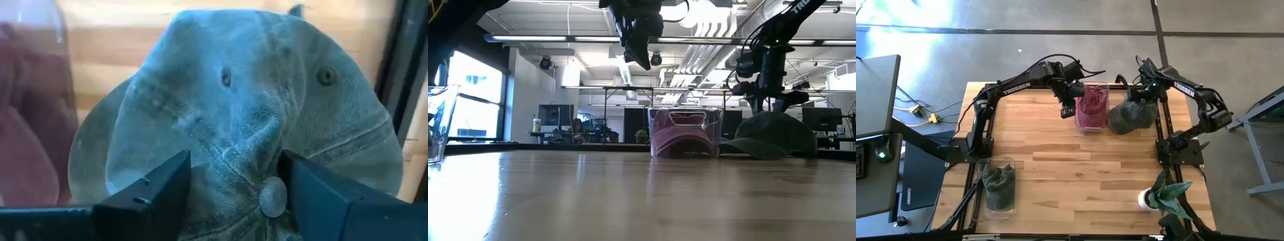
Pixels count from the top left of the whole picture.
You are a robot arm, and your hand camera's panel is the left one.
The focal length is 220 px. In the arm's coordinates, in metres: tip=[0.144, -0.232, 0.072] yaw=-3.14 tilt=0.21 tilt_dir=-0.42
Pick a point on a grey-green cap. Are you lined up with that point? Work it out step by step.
Grey-green cap: at (254, 114)
Going straight down, the gripper lands at: (239, 157)
Offset right in the picture ≈ 0.006 m
Offset up in the picture ≈ 0.025 m
Picture right, in the arm's axes = (cos(yaw), sin(yaw)) = (cos(-3.14), sin(-3.14)) = (-1.000, -0.002)
Picture up, in the arm's axes = (-sin(yaw), cos(yaw)) = (0.002, -1.000)
Move = offset right × picture right + offset up × picture up = 0.006 × (-1.000, -0.002) + 0.025 × (0.002, -1.000) = (-0.006, -0.025) m
Target = tip + move = (0.144, -0.232) + (-0.006, -0.025) = (0.138, -0.257) m
Distance to move = √((-0.006)² + (-0.025)²) = 0.026 m
Lined up (within 0.02 m)? 0.026 ≥ 0.02, so no
